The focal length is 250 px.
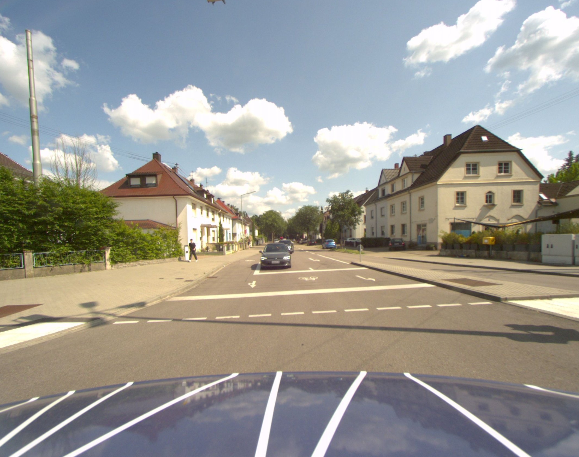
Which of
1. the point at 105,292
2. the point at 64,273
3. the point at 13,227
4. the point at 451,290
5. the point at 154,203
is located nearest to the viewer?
the point at 451,290

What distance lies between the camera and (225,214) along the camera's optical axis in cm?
4340

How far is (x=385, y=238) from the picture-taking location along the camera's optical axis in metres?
37.6

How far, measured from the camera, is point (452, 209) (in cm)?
2672

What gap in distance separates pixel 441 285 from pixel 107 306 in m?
9.75

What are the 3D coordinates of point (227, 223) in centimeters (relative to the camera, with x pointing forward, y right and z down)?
(4568, -1154, -89)

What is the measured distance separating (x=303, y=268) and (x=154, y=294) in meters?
7.97

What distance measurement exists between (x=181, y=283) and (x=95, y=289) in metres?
2.94

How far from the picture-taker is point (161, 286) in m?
9.43

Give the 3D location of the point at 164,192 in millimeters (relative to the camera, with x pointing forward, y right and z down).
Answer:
(25153, -12788, -3576)

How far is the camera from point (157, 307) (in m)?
6.87

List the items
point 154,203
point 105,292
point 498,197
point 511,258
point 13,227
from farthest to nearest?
1. point 498,197
2. point 154,203
3. point 511,258
4. point 13,227
5. point 105,292

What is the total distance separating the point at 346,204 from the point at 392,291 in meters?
25.5

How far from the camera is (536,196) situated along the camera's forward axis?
27.2 m

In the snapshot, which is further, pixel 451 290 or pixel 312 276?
pixel 312 276

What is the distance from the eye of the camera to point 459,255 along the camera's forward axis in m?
18.9

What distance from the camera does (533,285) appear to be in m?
8.28

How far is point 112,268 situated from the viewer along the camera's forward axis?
44.1 ft

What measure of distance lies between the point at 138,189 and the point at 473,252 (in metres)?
30.1

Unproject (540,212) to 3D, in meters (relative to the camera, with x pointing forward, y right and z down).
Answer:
(27.16, 25.96, -1.56)

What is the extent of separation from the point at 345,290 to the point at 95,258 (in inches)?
519

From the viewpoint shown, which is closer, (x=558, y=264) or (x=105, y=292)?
(x=105, y=292)
